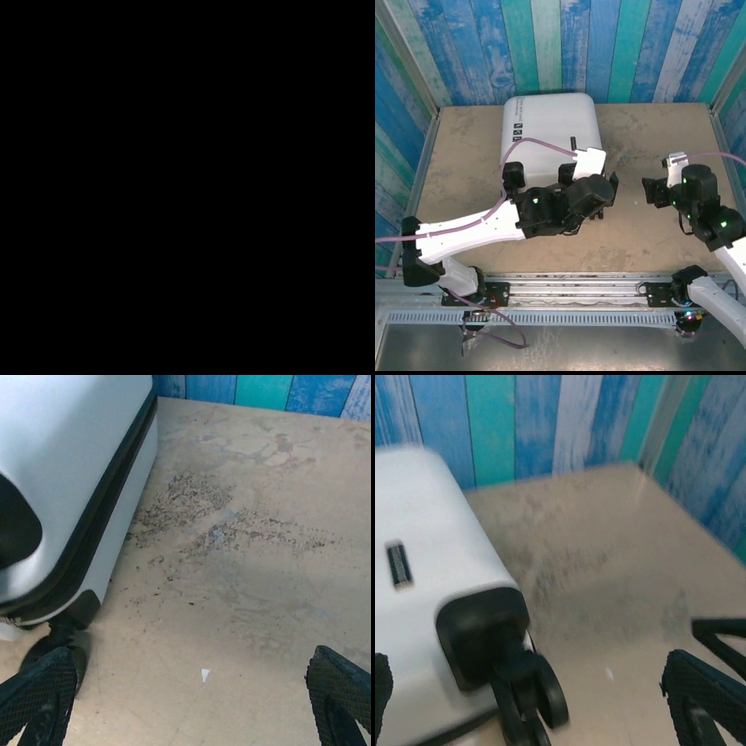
- Determine the lateral and vertical displacement of the end effector required to align it with the black corner wheel at pixel (539, 696) in the end effector's frame. (Unit: m) Reply in plain English.
- It needs 0.009 metres to the right and 0.109 metres down.
- How far away along the pointing direction is the black corner wheel at pixel (539, 696) from the gripper fingertips? (Unit: m) Reply in plain English.
- Something like 0.078 metres.
